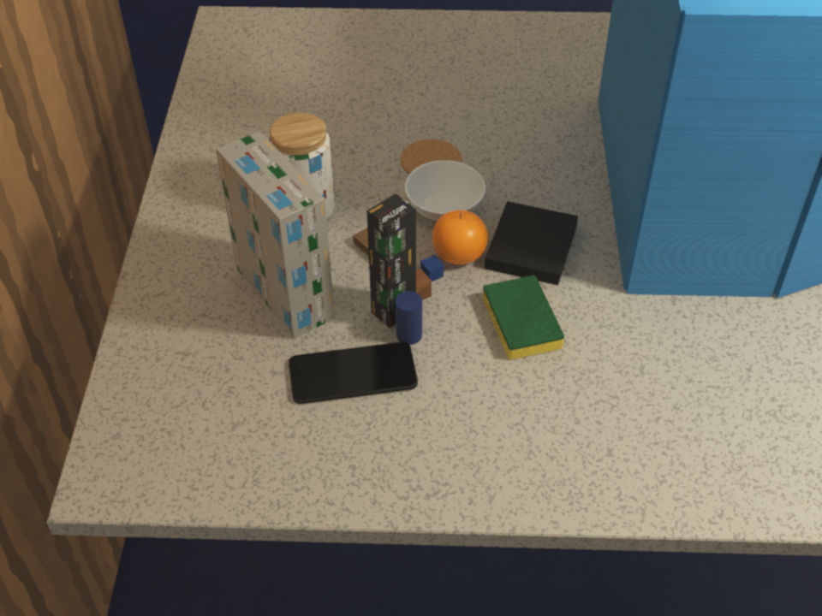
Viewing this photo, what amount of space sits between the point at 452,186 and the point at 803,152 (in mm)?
512

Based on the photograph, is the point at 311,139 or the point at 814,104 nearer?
the point at 814,104

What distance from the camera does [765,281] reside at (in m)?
1.442

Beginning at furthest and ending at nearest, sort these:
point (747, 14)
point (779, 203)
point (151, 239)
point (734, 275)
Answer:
point (151, 239) → point (734, 275) → point (779, 203) → point (747, 14)

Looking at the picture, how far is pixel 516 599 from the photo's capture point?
198.5cm

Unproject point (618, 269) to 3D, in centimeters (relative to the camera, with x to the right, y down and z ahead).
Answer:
(28.5, -5.3, 150.0)

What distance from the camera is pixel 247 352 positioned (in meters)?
1.402

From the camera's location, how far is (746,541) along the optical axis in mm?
1217

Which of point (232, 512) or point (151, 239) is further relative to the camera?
point (151, 239)

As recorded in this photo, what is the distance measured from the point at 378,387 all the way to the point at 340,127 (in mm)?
527

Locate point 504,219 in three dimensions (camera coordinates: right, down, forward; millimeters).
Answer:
(132, -124, 1535)

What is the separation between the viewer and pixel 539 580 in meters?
2.010

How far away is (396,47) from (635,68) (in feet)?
1.824

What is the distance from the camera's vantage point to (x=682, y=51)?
1.183 meters

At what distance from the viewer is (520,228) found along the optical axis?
4.996 feet

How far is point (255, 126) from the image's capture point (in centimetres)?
171.3

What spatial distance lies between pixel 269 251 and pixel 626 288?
48.3cm
